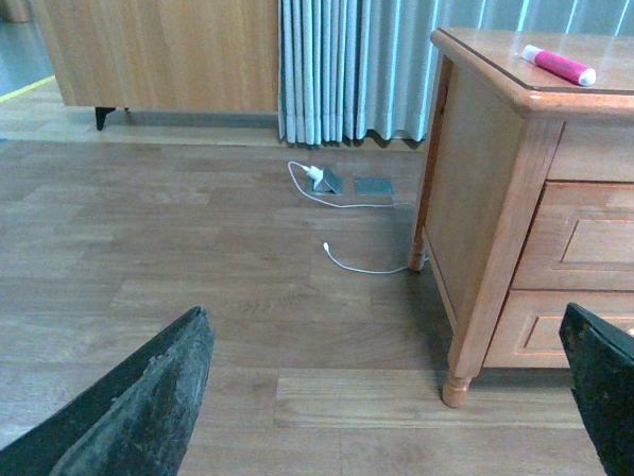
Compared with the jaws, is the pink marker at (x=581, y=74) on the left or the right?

Right

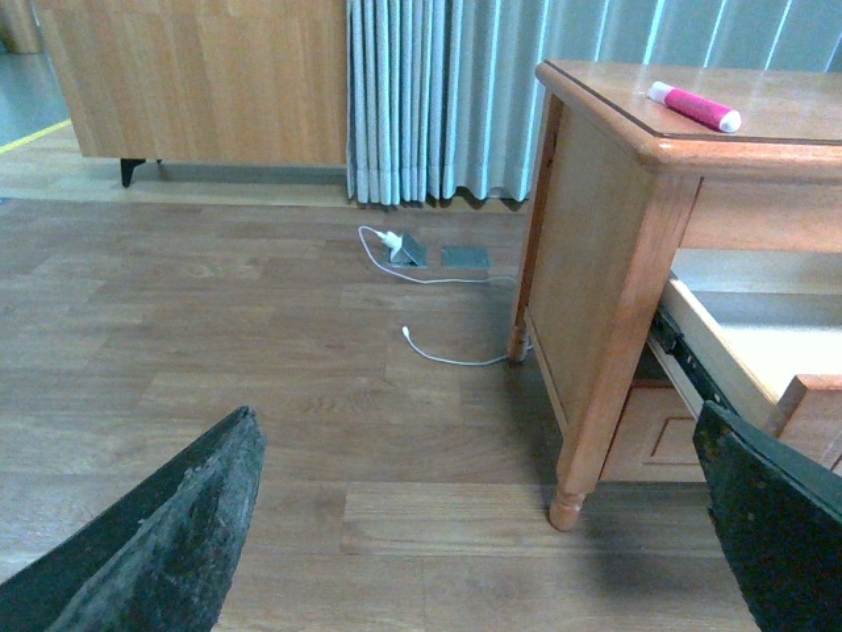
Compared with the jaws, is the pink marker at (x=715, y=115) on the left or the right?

Right

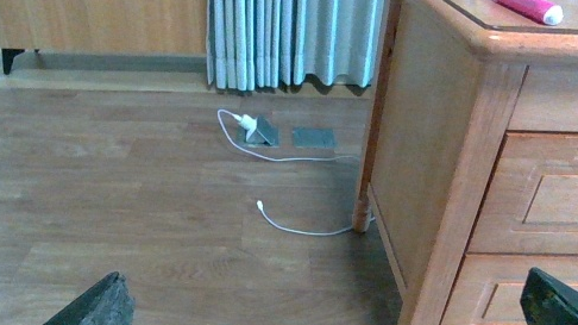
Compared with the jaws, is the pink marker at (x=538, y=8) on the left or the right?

Right

